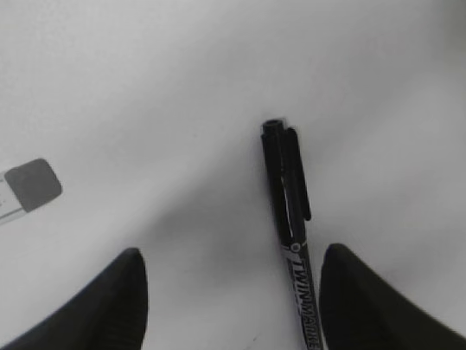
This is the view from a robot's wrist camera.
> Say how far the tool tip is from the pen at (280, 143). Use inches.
~2.1 in
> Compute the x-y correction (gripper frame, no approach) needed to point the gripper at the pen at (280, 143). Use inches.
0.6 in right, 1.1 in up
